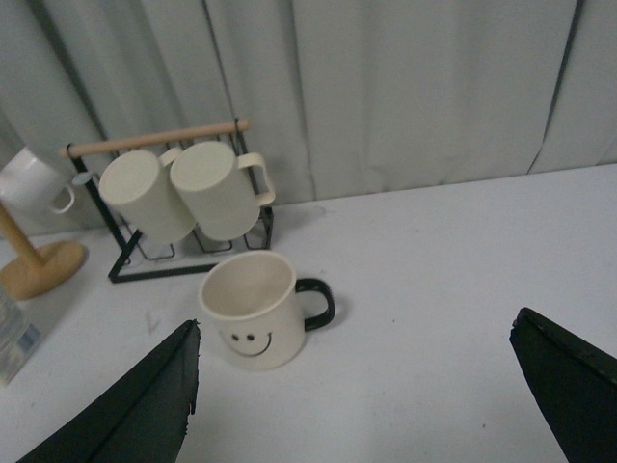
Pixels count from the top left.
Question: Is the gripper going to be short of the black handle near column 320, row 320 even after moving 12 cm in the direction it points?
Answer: yes

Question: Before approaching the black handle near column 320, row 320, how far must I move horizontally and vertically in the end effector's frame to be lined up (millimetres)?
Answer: Move the gripper 3 mm right and 205 mm down.

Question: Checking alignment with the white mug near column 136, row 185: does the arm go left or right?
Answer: Pretty sure it's left.

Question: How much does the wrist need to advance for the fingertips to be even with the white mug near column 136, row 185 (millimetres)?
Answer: 312 mm ahead.

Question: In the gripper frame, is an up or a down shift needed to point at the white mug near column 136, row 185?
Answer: In the gripper's frame, pointing straight at the white mug near column 136, row 185 requires the gripper to move down.

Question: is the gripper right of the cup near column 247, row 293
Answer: yes

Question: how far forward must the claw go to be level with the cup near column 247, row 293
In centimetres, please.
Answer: Roughly 25.7 cm ahead of the tips.

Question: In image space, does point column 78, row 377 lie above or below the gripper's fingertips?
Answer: Point column 78, row 377 appears below the gripper's fingertips in the camera image.

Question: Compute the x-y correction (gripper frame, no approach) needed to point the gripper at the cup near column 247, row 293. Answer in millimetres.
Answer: The alignment correction needed for the cup near column 247, row 293 in the tool frame is 76 mm left and 196 mm down.

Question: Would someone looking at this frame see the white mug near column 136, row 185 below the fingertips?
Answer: No.

